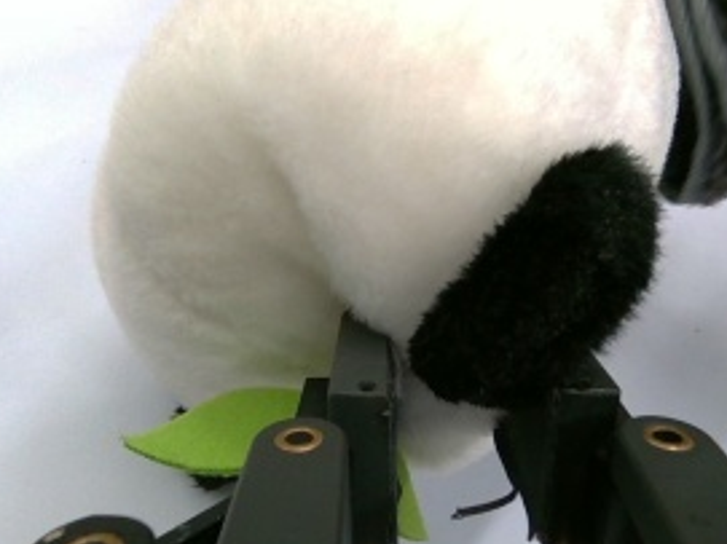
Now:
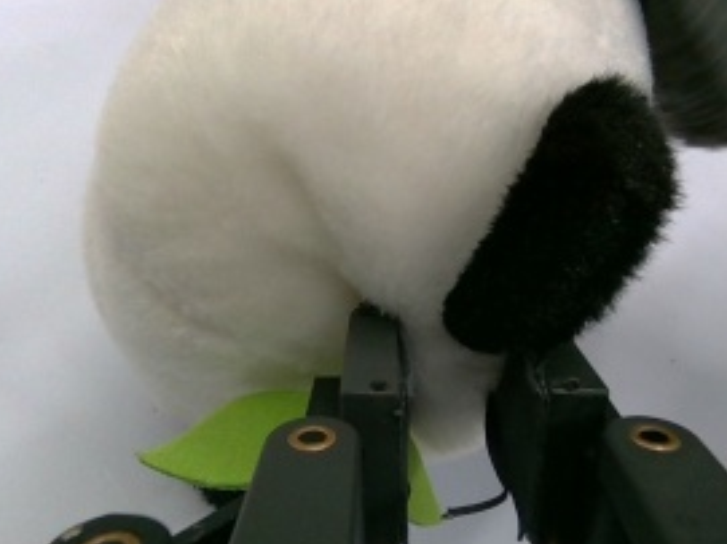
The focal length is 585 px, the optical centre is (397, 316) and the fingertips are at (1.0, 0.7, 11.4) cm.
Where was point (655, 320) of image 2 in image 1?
[679, 294]
